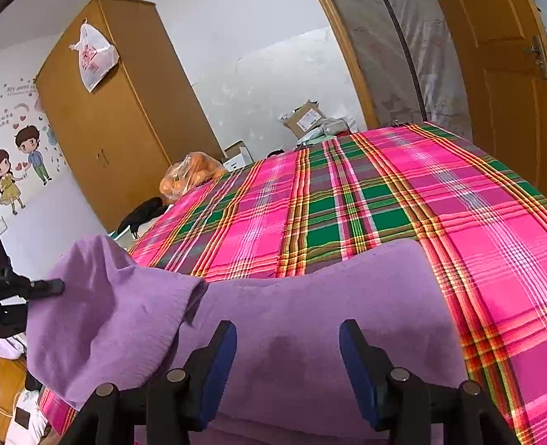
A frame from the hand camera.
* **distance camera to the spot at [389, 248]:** 6.6 inches
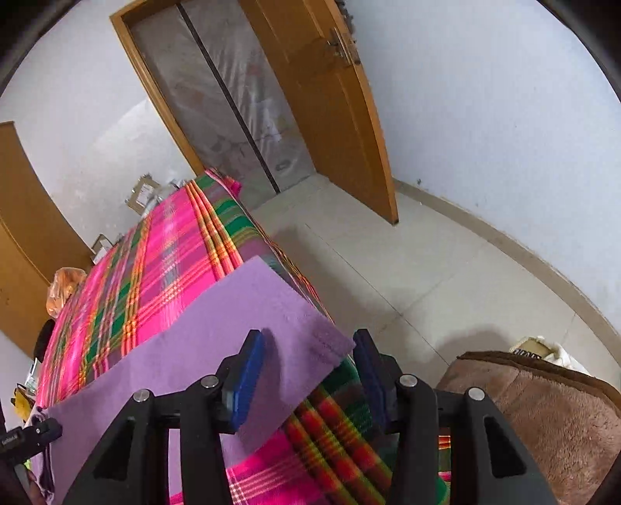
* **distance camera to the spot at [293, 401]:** 4.2 inches
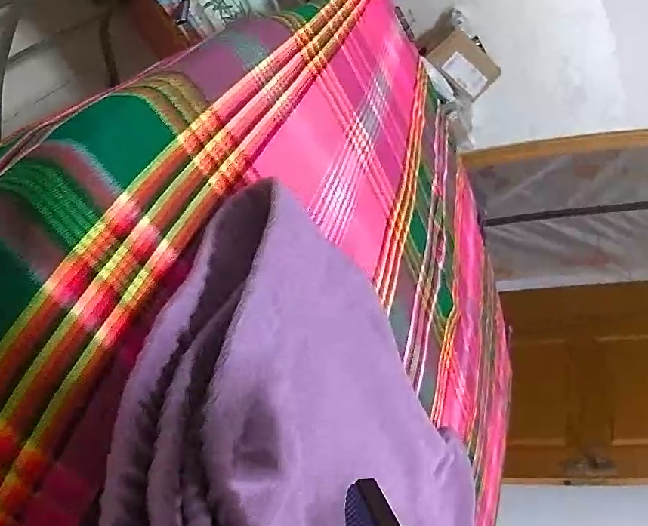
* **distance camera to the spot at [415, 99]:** 19.3 inches
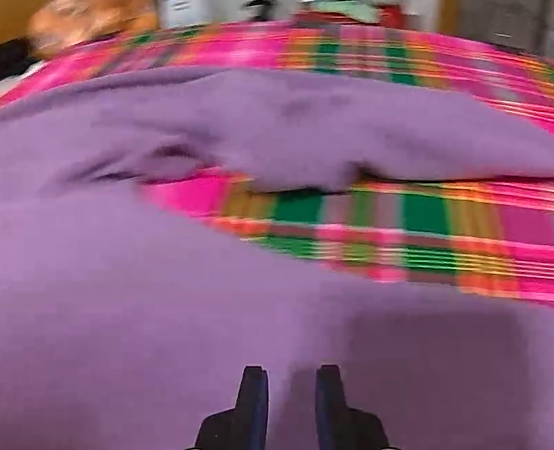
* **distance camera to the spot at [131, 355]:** 6.9 inches
